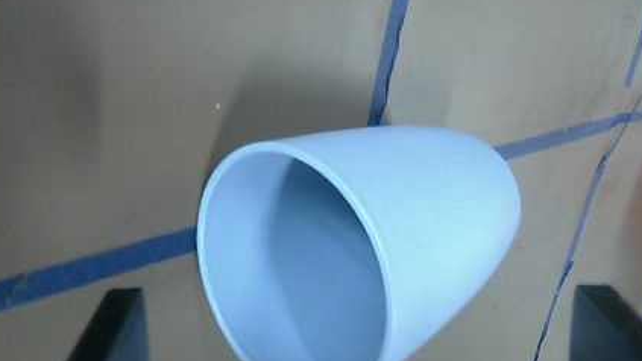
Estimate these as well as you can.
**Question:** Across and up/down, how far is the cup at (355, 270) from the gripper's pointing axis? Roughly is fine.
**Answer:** To center the cup at (355, 270) on the tool axis, the gripper moves 5 millimeters right and 42 millimeters down.

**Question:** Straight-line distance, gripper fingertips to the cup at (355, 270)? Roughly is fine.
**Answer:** The fingertips are 121 millimeters from the cup at (355, 270).

